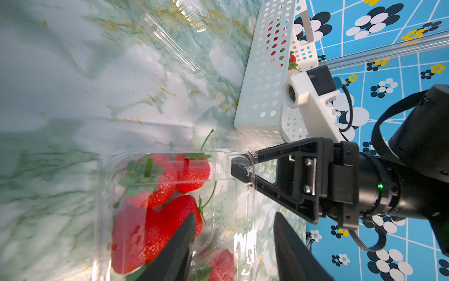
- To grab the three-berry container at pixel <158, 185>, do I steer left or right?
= left
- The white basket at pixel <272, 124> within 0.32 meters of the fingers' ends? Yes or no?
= Yes.
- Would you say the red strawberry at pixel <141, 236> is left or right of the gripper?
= left
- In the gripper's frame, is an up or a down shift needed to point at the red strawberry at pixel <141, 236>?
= down
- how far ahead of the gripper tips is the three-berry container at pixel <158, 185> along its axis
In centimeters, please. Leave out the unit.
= 3
